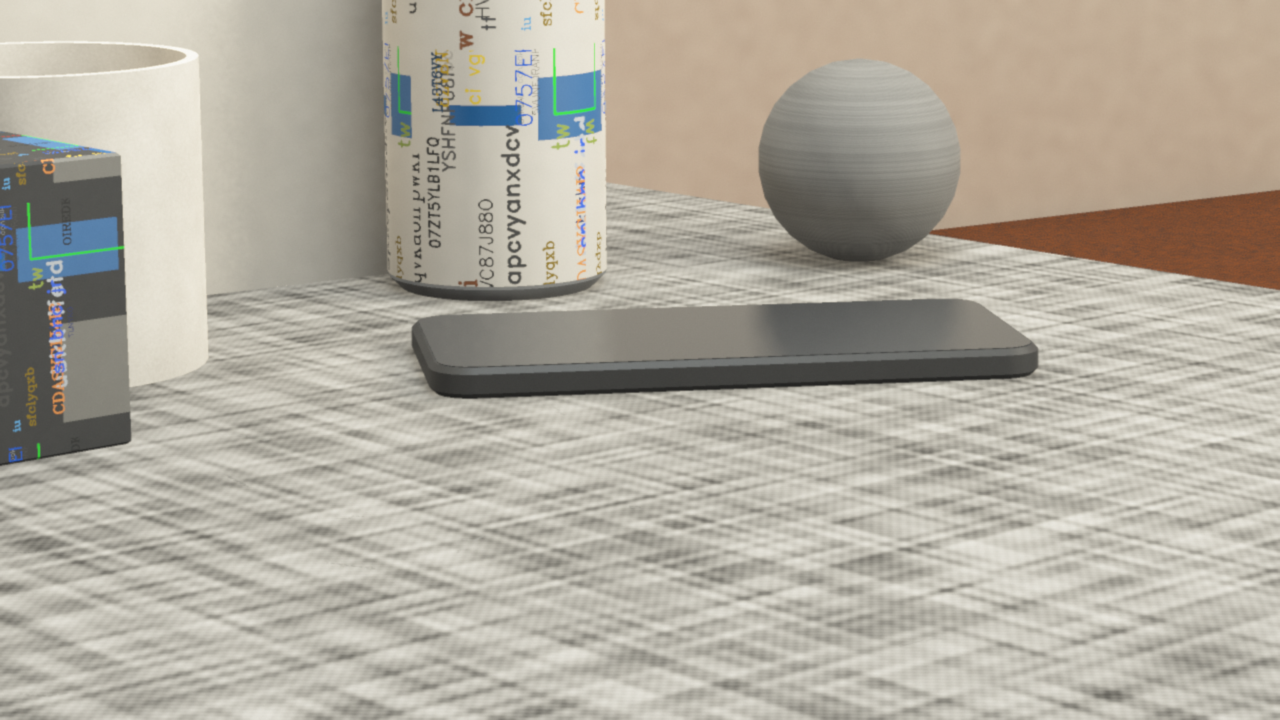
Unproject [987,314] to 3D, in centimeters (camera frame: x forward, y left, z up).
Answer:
(90.8, -9.5, 1.2)

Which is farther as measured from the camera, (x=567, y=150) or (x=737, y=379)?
(x=567, y=150)

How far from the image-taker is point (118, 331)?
0.787 m

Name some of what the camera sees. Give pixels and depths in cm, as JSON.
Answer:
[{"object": "phone", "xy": [717, 348], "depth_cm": 86.3}]

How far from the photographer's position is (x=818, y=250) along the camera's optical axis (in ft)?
3.389

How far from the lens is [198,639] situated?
62.9cm

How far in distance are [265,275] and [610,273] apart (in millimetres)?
106

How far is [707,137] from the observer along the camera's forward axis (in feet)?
16.052

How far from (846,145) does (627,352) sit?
174mm

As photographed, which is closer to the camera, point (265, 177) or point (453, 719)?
point (453, 719)

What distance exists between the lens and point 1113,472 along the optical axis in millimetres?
759

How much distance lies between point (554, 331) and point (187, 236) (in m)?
0.100

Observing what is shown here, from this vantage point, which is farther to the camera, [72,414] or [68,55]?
[68,55]

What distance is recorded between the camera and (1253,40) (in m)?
5.459

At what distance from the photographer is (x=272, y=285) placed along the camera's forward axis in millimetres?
1004

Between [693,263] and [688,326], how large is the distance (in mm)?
150

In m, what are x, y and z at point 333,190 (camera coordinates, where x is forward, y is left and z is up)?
(1.011, 0.093, 0.051)

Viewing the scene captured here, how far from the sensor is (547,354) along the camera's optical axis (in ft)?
2.811
